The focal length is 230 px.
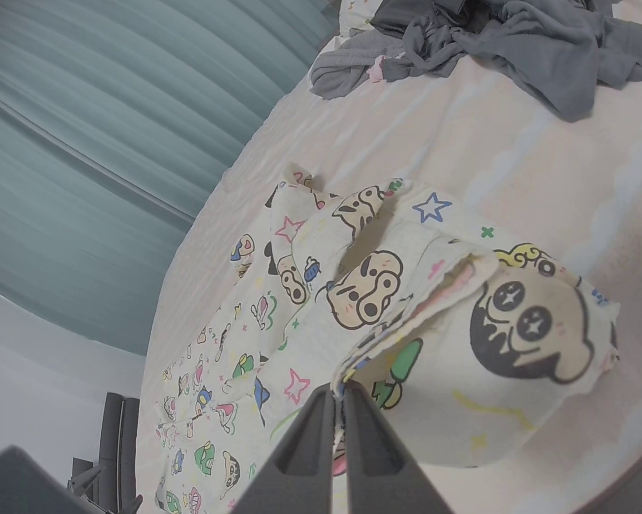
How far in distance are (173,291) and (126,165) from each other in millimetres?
930

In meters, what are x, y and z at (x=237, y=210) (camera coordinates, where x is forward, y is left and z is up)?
(0.549, 0.203, 0.112)

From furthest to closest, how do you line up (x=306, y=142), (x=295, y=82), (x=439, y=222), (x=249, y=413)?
(x=295, y=82)
(x=306, y=142)
(x=249, y=413)
(x=439, y=222)

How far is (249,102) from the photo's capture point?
1.185 meters

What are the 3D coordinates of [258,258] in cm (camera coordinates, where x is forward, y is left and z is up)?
(27.2, 7.4, -0.1)

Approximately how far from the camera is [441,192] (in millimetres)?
148

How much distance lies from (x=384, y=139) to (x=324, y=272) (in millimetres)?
177

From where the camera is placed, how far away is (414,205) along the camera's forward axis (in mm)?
160

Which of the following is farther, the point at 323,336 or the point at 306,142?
the point at 306,142

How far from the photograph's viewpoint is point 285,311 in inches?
8.06

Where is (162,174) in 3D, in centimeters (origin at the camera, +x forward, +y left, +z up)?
(122.8, 95.9, 49.7)

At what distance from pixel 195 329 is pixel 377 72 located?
0.574m

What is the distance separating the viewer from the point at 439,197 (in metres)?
0.146

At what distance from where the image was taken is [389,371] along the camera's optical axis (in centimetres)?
10.5

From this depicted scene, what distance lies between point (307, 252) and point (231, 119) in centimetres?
139.4

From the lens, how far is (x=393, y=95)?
0.888 ft

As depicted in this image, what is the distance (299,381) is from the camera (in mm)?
128

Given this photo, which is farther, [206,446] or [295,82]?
[295,82]

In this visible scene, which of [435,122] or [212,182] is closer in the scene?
[435,122]

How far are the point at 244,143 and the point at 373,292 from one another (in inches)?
57.29

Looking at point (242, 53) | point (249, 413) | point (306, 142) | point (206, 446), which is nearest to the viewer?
point (249, 413)

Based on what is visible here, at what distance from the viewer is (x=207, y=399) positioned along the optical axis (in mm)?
281

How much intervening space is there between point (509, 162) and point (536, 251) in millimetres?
72
